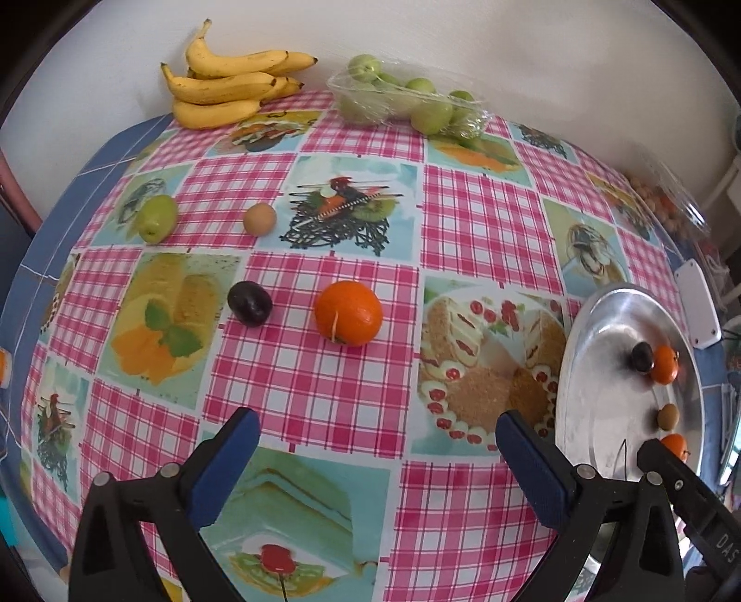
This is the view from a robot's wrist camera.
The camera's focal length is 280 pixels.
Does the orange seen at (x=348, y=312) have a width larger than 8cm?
no
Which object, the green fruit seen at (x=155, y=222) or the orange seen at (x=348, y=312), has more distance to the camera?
green fruit
